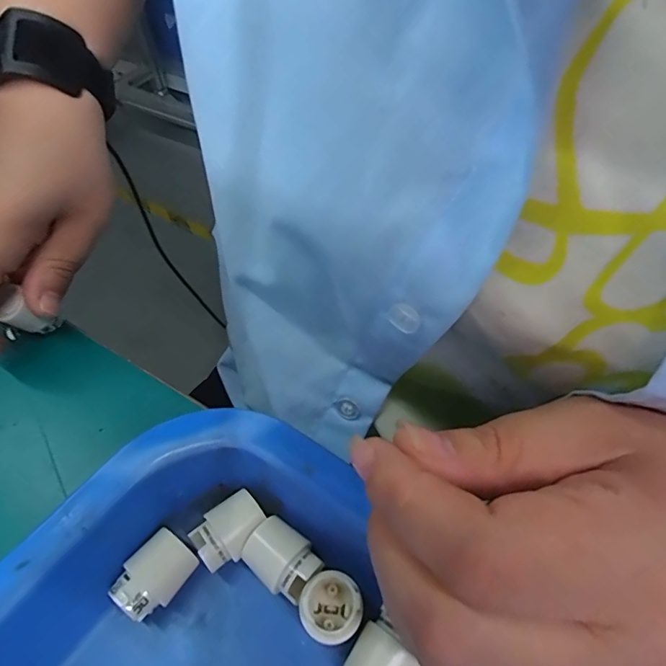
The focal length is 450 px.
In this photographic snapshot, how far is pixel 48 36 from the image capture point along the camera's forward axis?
216mm

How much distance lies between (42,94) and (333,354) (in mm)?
186

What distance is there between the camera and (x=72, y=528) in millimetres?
153

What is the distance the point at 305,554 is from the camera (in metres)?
0.165

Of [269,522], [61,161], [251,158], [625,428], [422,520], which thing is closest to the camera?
[422,520]

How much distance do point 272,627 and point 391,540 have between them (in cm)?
9.5

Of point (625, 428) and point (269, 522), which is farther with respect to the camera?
point (269, 522)

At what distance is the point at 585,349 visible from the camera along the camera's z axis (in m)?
0.126

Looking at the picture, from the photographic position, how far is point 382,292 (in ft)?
0.484

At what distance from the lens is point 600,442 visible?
0.379 feet

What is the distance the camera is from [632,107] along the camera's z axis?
4.13 inches

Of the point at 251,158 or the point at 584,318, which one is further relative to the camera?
the point at 251,158

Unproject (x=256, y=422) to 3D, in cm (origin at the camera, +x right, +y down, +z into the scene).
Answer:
(-3.0, 3.5, 17.7)

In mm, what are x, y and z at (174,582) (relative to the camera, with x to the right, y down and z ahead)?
(-58, 92, 166)

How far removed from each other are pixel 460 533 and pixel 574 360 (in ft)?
0.224

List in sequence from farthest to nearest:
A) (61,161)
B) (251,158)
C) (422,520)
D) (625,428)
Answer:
(61,161) > (251,158) > (625,428) > (422,520)

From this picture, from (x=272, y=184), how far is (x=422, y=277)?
5.7 cm

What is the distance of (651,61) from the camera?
3.96 inches

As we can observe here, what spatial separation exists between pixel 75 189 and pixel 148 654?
20.2 centimetres

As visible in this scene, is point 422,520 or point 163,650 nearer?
point 422,520

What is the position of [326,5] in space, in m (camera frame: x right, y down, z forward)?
(-0.002, -0.082, 0.112)

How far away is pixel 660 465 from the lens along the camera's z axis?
105 millimetres

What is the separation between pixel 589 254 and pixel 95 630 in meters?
0.205
